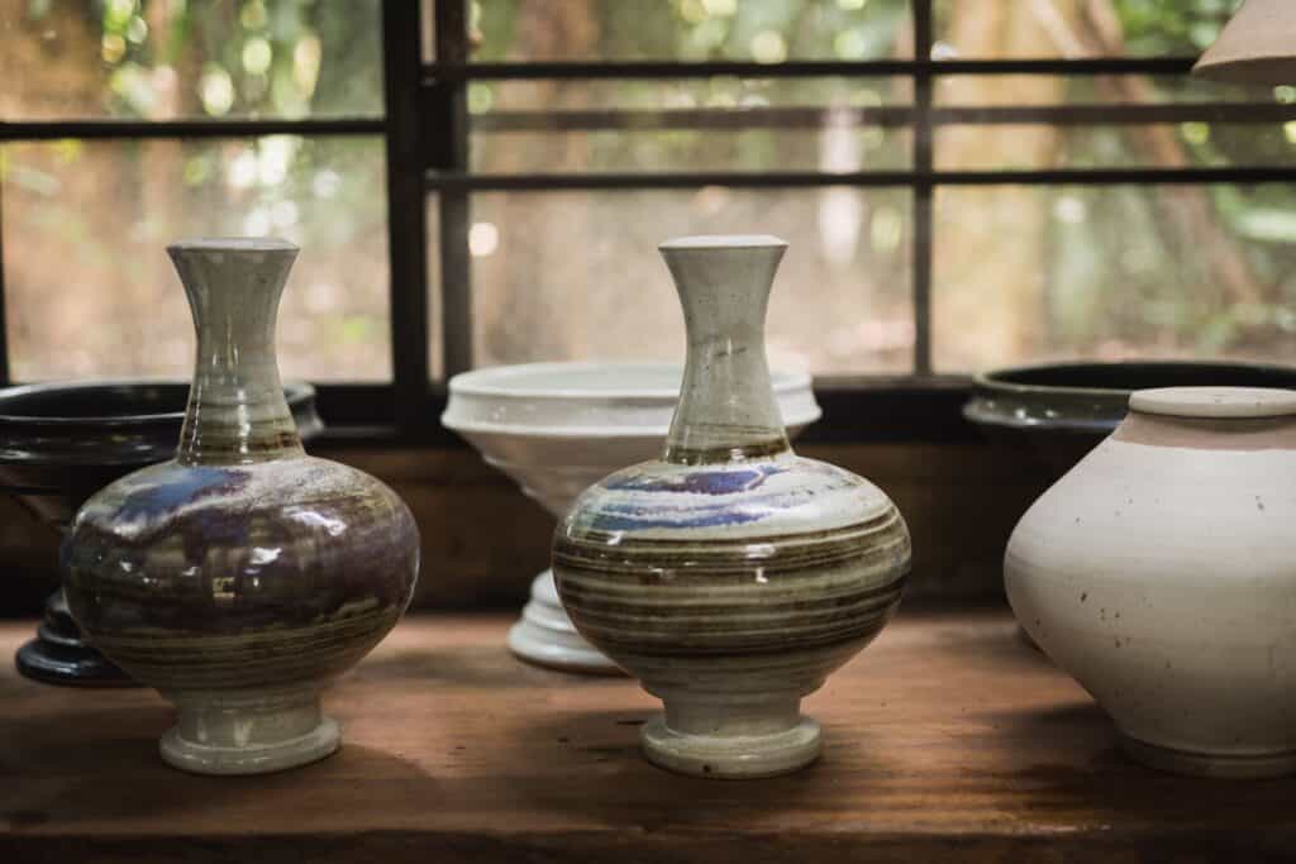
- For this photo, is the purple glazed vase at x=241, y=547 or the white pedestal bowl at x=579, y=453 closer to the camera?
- The purple glazed vase
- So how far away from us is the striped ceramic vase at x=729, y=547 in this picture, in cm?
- 130.7 cm
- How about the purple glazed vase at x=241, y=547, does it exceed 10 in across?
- No
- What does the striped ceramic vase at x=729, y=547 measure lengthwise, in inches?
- 11.8 in
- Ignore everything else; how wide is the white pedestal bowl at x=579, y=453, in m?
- 0.226 m
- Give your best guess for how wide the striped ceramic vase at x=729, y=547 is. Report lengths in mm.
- 197 mm
